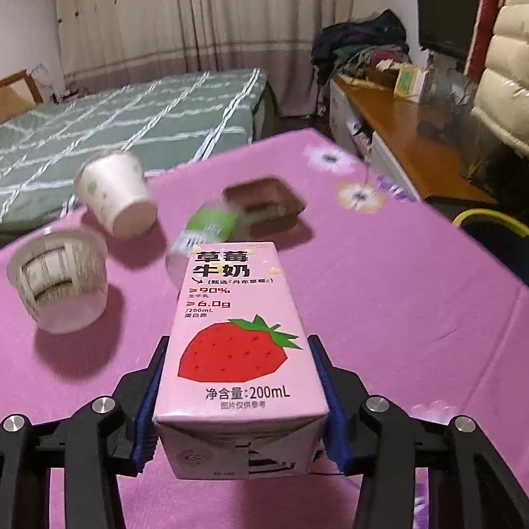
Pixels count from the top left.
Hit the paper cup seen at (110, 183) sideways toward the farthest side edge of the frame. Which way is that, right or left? right
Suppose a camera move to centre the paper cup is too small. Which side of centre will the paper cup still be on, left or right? left
